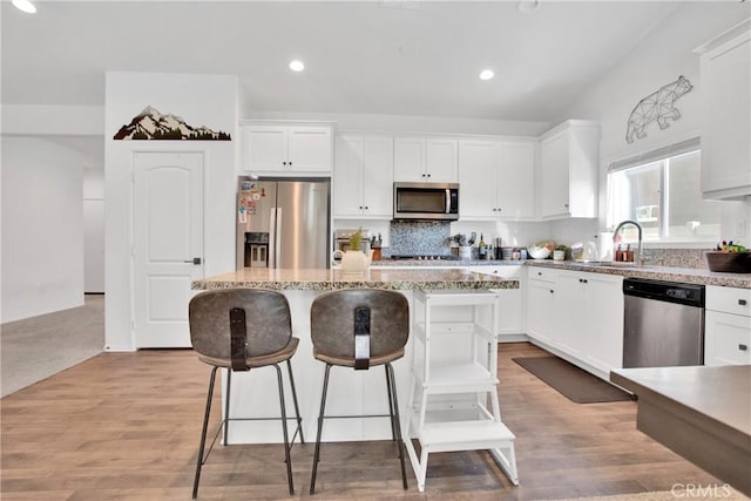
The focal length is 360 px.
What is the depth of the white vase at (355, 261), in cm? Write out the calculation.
Endpoints: (340, 261), (370, 261)
Real size ≈ 18.3 cm
Apparent size = 370 - 340 = 30 px
Depth = focal length · real size / apparent size = 360 · 18.3 / 30 = 219.6 cm
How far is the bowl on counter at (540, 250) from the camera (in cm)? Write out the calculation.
Endpoints: (528, 254), (554, 248)
Real size ≈ 32.8 cm
Apparent size = √((554 - 528)² + (254 - 248)²) = 27 px
Depth = focal length · real size / apparent size = 360 · 32.8 / 27 = 437.3 cm
